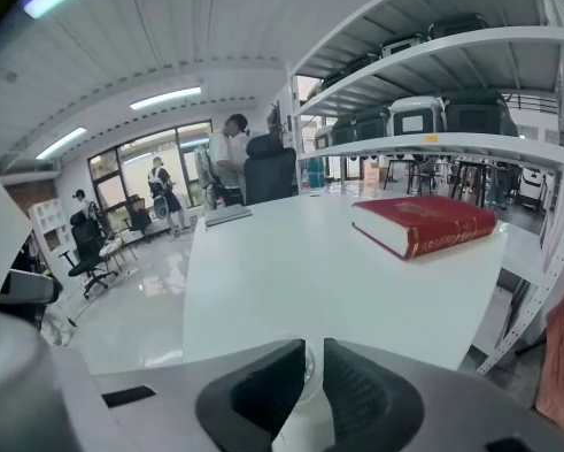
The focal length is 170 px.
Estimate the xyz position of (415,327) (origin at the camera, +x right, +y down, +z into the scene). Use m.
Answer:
(0.115, 0.086, 0.107)

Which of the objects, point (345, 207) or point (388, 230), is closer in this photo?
point (388, 230)

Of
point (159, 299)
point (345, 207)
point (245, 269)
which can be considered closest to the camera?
point (245, 269)

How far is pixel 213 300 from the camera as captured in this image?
20.3cm

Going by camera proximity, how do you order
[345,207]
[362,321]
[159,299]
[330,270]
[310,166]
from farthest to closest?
[310,166], [159,299], [345,207], [330,270], [362,321]

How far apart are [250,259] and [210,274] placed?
2.77 inches

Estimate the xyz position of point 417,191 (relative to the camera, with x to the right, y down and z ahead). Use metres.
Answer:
(3.141, -0.936, 3.370)

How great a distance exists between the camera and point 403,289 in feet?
0.509

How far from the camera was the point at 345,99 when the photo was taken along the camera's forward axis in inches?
50.01

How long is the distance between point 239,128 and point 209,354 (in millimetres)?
2135

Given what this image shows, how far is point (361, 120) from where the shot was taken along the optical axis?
3.579 feet

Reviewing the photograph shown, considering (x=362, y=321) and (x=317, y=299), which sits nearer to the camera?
(x=362, y=321)

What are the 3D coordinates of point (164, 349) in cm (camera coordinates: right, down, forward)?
(-97.8, 91.4, 107.3)

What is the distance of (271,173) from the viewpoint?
4.139ft

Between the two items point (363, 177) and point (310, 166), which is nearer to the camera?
point (310, 166)

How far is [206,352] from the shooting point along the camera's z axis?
0.131m

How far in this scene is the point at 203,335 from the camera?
0.151m

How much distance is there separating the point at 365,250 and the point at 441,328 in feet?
0.556

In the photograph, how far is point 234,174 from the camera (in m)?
1.892

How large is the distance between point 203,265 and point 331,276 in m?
0.227

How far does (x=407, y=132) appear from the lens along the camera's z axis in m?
0.777

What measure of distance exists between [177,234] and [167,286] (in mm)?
2318

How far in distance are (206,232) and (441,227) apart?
21.58 inches
